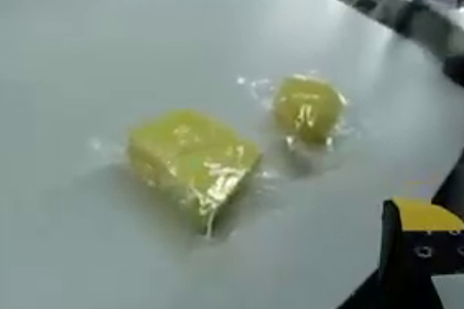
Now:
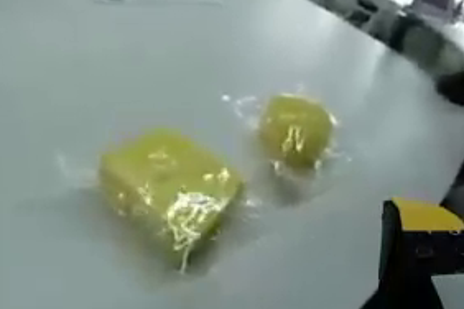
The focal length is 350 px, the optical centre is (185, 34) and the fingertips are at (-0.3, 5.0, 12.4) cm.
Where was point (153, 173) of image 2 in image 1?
[177, 147]
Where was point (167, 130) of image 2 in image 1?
[186, 110]
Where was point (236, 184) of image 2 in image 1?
[253, 157]
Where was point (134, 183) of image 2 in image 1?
[160, 156]
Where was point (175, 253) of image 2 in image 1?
[200, 219]
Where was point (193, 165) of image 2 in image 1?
[213, 139]
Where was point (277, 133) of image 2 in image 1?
[290, 112]
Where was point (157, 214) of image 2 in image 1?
[182, 184]
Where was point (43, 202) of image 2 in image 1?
[70, 182]
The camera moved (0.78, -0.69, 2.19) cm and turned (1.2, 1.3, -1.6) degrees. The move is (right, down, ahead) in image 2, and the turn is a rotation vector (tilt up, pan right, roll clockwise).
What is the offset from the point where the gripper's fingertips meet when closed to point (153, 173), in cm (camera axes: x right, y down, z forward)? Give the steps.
Same point in image 1: (177, 147)
Lens distortion: too large to triangulate
Depth: about 22.8 cm
Right of the camera: about -2.2 cm
Down from the camera: about 9.6 cm
From the fingertips = (right, down, depth) - fingertips = (-2.2, 9.6, 22.8) - (-0.3, 5.0, 12.4) = (-1.9, 4.6, 10.4) cm
If I closed now, would that point be between the fingertips? no
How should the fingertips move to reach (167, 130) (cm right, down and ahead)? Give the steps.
Same point in image 1: (186, 110)
Lens distortion: too large to triangulate
Depth: about 27.2 cm
Right of the camera: about -1.5 cm
Down from the camera: about 7.7 cm
From the fingertips = (right, down, depth) - fingertips = (-1.5, 7.7, 27.2) - (-0.3, 5.0, 12.4) = (-1.2, 2.7, 14.8) cm
If I closed now, would that point be between the fingertips? no
